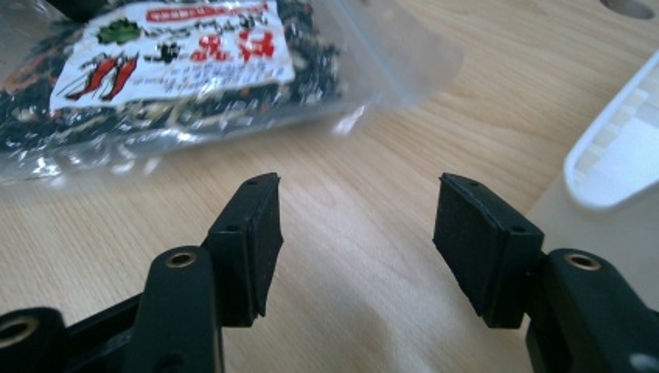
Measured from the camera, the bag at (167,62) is 18 centimetres away.
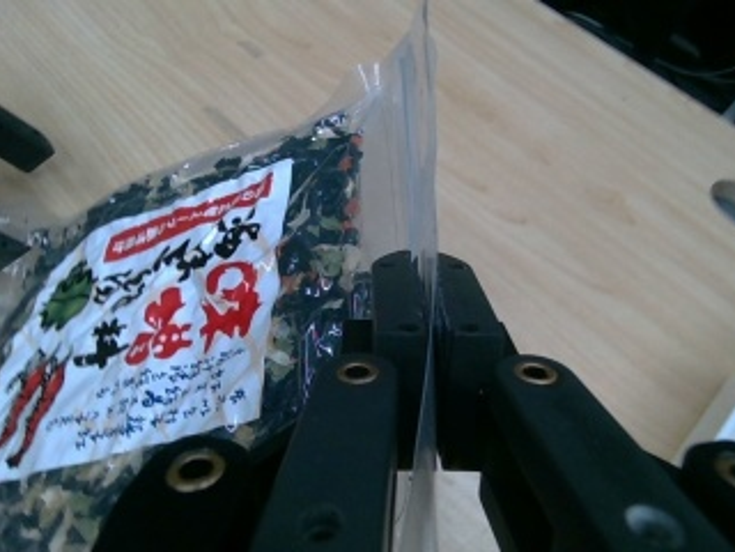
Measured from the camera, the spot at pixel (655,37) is 142 centimetres away.
